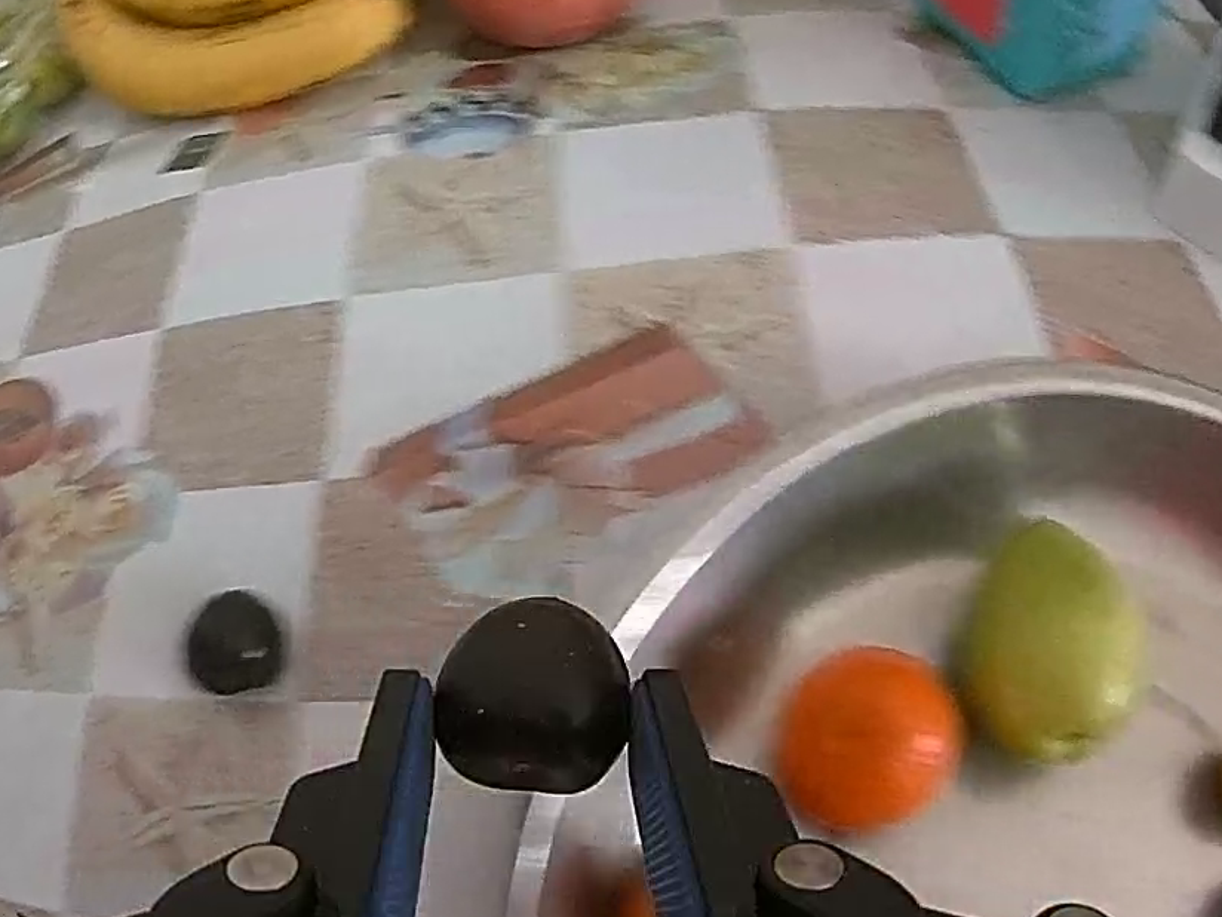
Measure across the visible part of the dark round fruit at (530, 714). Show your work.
Real span ≈ 2.7 cm
Endpoints: (525, 793), (539, 597)
Span in pixels = √((539 - 525)² + (793 - 597)²) = 196 px
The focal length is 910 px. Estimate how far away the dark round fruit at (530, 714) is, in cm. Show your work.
Distance from the camera = focal length × real span / span in pixels = 910 × 2.7 / 196 = 12.5 cm
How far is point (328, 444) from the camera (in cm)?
24.6
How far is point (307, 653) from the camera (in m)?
0.22
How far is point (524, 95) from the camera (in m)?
0.30
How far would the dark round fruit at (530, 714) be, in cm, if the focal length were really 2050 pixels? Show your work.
Distance from the camera = focal length × real span / span in pixels = 2050 × 2.7 / 196 = 28.2 cm
